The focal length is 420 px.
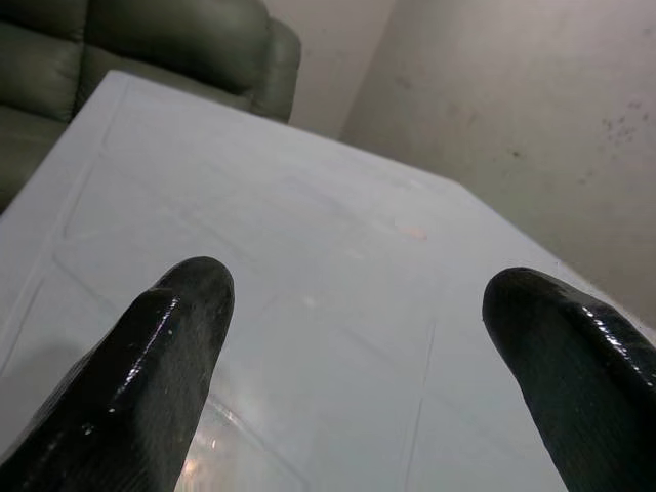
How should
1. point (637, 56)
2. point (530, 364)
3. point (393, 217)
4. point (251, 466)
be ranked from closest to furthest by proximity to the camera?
point (530, 364) → point (251, 466) → point (393, 217) → point (637, 56)

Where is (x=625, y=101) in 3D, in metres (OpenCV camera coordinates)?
(0.658, -0.328, 0.914)

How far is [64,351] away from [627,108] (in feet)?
3.674

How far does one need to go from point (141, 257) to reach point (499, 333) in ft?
0.767

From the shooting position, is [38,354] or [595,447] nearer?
[595,447]

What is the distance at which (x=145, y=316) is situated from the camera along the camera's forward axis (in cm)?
7.1

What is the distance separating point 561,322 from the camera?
7.6 centimetres

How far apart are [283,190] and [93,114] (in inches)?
8.96

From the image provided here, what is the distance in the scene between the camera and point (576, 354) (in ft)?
0.233

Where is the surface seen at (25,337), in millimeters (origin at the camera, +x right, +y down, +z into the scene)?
(-134, 39, 184)

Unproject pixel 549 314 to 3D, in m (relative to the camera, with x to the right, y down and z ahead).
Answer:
(0.042, 0.012, 0.079)

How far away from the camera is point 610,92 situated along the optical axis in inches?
37.14

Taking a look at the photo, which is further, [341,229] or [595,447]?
[341,229]

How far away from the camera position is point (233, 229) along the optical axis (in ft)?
1.152

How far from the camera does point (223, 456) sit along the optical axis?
0.171m

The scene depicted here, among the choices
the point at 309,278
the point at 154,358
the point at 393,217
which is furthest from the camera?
the point at 393,217

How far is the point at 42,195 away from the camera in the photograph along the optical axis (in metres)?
0.286

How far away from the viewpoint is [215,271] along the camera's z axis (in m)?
0.095

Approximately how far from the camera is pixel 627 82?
0.915 metres

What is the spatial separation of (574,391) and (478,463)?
0.181m

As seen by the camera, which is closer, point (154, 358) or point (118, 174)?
point (154, 358)

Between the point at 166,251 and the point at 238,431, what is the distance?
146 mm

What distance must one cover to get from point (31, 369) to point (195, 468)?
8.0 centimetres
